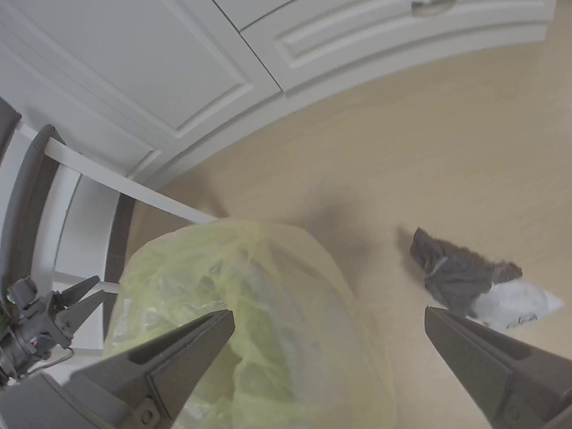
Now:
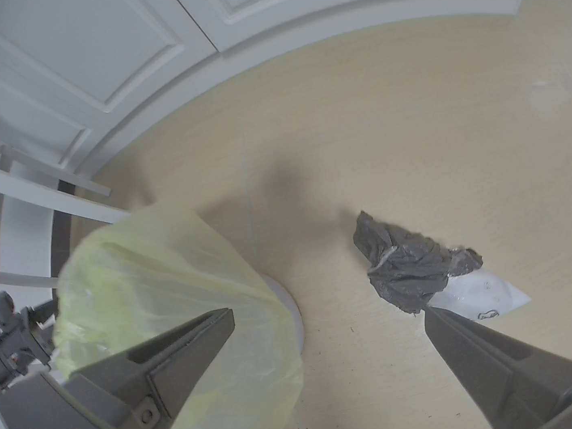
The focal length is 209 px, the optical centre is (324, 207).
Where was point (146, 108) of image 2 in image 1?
[214, 136]
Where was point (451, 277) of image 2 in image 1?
[494, 284]
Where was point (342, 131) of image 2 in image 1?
[395, 161]
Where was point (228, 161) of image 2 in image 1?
[294, 186]
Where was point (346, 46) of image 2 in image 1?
[394, 84]
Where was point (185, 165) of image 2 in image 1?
[252, 188]
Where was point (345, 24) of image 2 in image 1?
[391, 63]
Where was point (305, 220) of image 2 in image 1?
[364, 238]
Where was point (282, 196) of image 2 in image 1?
[343, 217]
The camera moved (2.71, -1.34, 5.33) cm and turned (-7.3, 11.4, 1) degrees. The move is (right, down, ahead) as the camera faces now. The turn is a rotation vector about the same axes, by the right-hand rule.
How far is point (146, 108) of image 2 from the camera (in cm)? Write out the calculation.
In image 1: (214, 136)
Lens distortion: too large to triangulate
Depth by eye ≈ 42.3 cm
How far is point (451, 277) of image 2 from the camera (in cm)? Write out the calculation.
In image 1: (494, 284)
Lens distortion: too large to triangulate
Depth by eye ≈ 20.2 cm
